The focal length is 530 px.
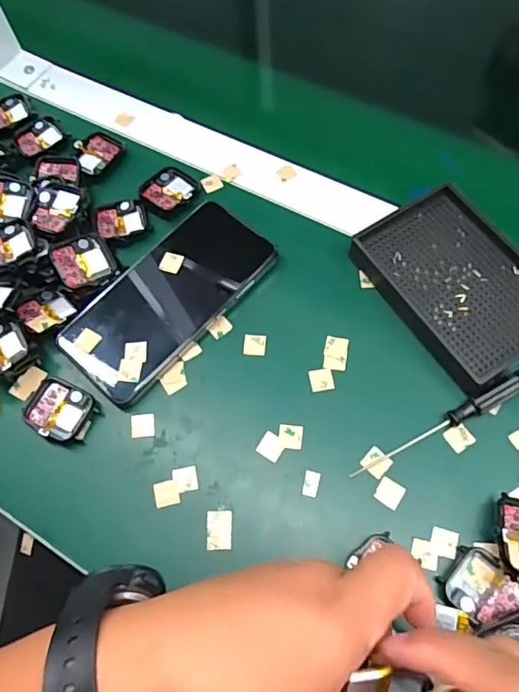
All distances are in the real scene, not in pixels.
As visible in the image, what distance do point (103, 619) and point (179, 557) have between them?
12.1 cm

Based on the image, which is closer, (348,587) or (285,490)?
(348,587)

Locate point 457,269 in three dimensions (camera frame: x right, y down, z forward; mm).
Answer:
(141, -54, 378)

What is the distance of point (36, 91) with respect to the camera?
1.637 ft

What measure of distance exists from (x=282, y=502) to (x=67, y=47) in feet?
2.396

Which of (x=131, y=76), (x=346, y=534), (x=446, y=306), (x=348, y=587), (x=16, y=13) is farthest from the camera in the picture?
(x=131, y=76)

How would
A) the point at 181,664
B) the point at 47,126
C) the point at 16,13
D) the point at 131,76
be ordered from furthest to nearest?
1. the point at 131,76
2. the point at 16,13
3. the point at 47,126
4. the point at 181,664

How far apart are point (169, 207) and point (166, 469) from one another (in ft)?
0.673

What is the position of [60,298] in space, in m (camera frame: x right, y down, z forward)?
(-0.151, -0.036, 0.403)

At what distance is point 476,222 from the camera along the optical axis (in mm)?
392

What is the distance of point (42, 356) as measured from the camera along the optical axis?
38.6 cm

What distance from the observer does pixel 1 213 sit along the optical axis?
39.8 centimetres

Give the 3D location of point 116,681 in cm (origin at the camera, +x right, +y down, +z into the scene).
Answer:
(-5.1, 12.1, 19.1)

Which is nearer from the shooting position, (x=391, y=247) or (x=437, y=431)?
(x=437, y=431)

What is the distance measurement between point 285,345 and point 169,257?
11.0cm

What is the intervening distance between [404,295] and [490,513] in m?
0.151

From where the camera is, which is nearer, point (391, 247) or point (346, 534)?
point (346, 534)

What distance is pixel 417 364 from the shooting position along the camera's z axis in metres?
0.366

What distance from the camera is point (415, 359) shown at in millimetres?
368

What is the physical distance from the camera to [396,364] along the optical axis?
1.207 ft

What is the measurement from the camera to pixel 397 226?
15.56 inches

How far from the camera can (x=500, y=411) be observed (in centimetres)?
35.1

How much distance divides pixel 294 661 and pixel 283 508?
0.439 ft
